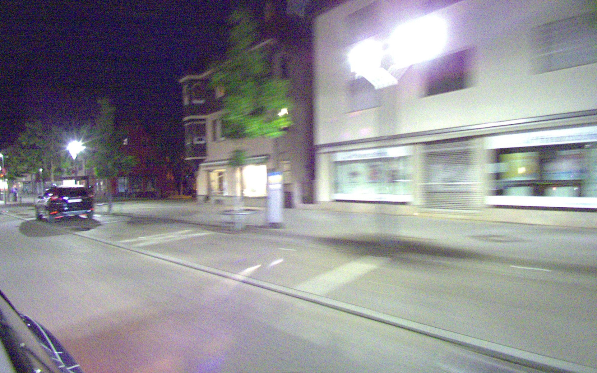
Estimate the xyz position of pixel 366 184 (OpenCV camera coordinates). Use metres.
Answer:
(3.24, -0.04, 13.87)

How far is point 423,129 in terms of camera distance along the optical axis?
448 inches

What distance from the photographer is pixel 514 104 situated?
946 cm

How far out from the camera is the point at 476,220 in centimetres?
1011

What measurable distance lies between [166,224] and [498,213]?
1151 centimetres

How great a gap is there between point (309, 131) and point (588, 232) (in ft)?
47.2

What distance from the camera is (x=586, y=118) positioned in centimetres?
821

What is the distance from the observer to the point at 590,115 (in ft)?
26.9

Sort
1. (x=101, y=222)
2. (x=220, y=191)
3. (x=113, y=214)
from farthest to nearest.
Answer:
(x=220, y=191)
(x=113, y=214)
(x=101, y=222)

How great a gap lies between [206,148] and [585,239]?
21.2 m

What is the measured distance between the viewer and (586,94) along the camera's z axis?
8282mm

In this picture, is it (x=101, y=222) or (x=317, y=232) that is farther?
(x=101, y=222)

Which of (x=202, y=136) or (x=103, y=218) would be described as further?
(x=202, y=136)

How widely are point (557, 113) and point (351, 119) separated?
7.06 meters

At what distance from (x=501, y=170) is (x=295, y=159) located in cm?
1118

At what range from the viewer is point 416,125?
11603mm

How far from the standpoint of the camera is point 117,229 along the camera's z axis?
11.2 m

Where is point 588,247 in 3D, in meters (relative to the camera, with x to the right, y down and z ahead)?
(5.83, 1.19, 6.13)

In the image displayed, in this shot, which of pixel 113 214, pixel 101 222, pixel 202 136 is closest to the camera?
pixel 101 222

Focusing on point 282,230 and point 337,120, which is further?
point 337,120

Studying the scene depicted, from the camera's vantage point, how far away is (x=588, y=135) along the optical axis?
8351mm

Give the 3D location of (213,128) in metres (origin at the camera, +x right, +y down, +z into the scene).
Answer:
(-5.73, -3.96, 22.20)

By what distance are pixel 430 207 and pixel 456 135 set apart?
2696mm
